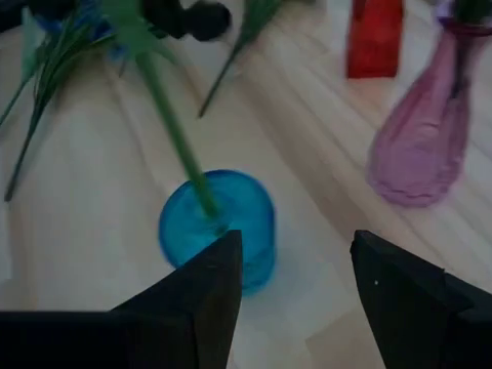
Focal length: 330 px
- Which way, right or left, is the correct direction to pan the camera to centre the pink vase near 422,137?
= right
- Which is horizontally closer to the image's right edge, the blue vase near 190,231 or the pink vase near 422,137?
= the pink vase
- Rotating the picture 90 degrees counterclockwise, which would sit farther right, the blue vase near 190,231 or the pink vase near 422,137?
= the blue vase
